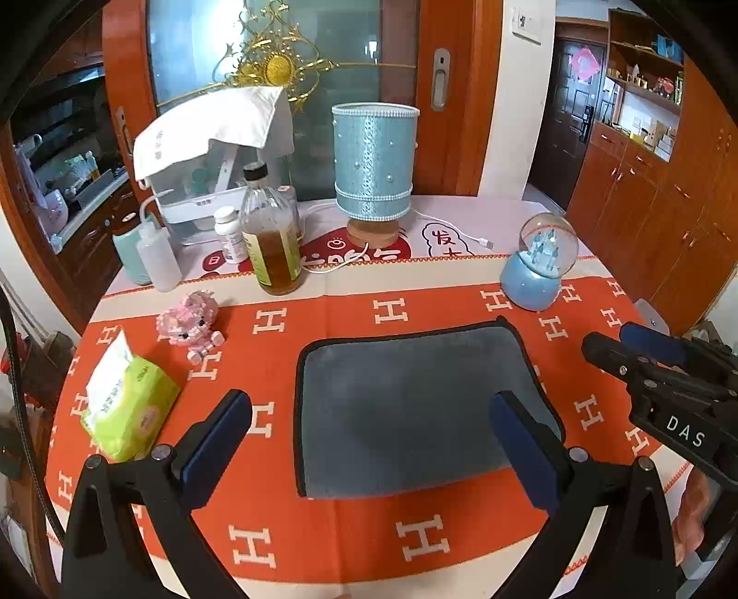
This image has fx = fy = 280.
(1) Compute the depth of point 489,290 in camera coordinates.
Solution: 433 millimetres
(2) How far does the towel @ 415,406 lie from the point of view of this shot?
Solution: 296 millimetres
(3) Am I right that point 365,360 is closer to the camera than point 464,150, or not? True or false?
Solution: True
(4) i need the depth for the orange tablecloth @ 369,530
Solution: 216 millimetres
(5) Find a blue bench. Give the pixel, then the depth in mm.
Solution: No blue bench in view
